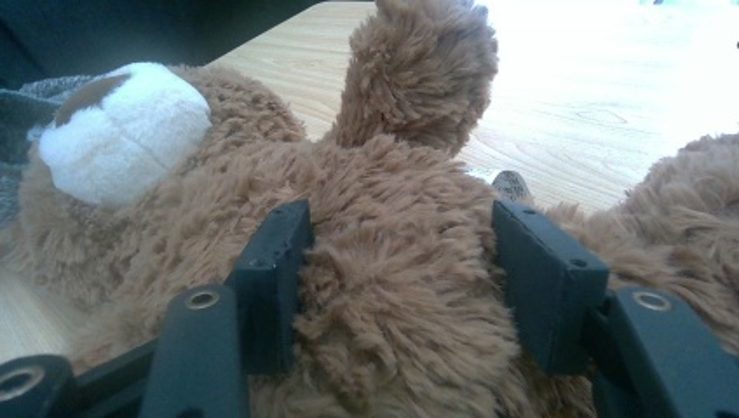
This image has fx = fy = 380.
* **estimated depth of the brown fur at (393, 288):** 8.6 centimetres.
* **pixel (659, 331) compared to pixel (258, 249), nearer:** Pixel (659, 331).
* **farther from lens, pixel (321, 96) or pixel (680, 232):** Pixel (321, 96).
